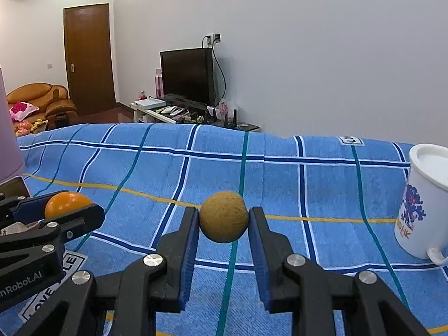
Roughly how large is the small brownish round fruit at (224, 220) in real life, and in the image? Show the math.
True span ≈ 2.6 cm
Edges: (224, 191), (224, 242)
Span in pixels = 242 - 191 = 51 px
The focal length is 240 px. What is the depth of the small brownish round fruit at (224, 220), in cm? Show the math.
Depth = focal length · true span / span in pixels = 240 · 2.6 / 51 = 12.2 cm
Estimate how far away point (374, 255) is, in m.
0.187
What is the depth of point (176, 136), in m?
0.353
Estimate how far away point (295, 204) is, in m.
0.276
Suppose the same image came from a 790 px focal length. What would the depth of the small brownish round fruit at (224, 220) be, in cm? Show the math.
Depth = focal length · true span / span in pixels = 790 · 2.6 / 51 = 40.3 cm
